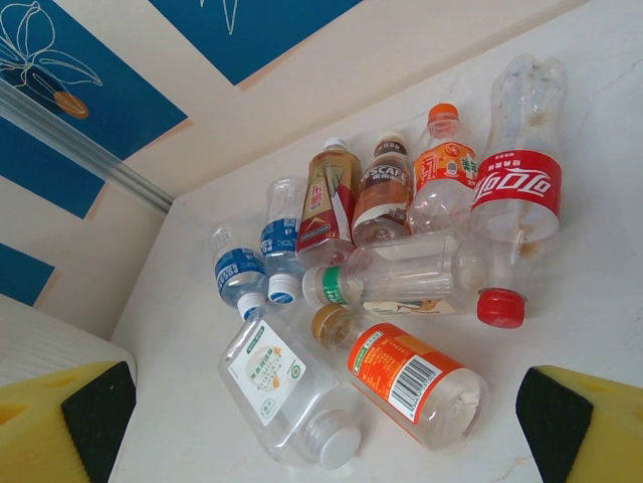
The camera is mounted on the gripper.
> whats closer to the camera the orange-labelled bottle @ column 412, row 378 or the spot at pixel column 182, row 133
orange-labelled bottle @ column 412, row 378
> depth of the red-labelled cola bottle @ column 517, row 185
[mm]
283
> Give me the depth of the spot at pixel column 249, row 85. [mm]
592
